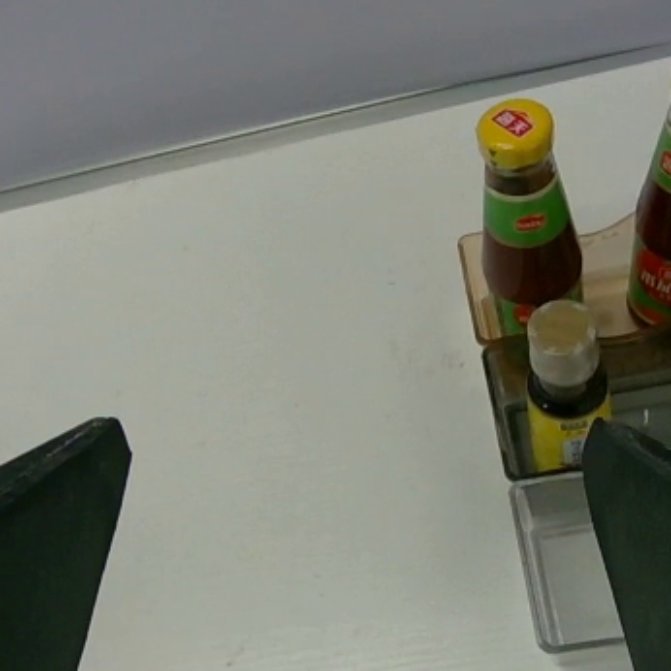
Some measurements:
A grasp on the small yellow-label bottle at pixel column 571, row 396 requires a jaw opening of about 3.3 centimeters.
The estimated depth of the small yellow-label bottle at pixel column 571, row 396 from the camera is 33.0 centimeters.
